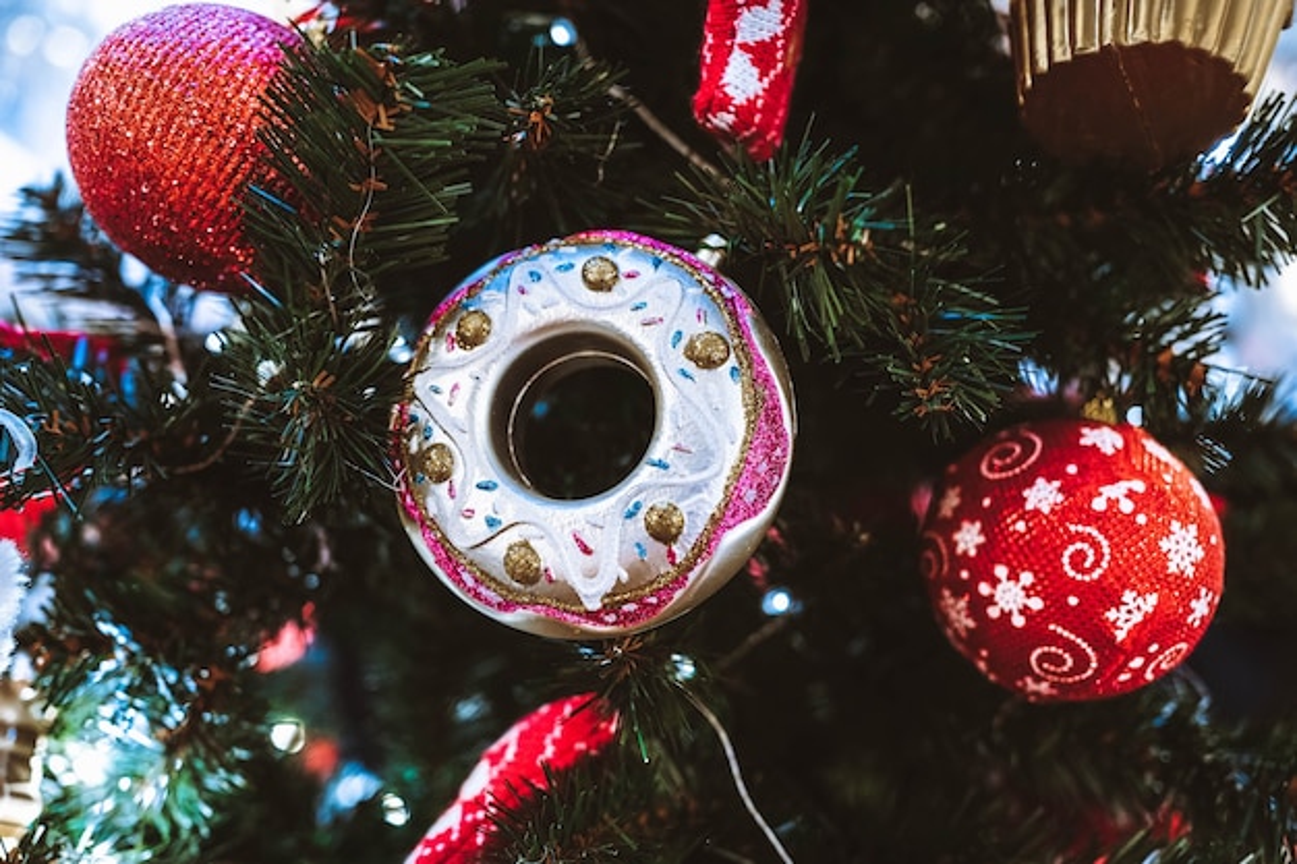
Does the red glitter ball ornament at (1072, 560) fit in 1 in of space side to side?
No.
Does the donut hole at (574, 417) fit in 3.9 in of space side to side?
Yes.
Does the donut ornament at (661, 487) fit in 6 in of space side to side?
Yes.
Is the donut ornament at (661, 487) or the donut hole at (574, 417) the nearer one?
Looks like the donut ornament.
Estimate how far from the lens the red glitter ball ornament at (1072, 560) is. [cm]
I'd estimate 40.2 cm.
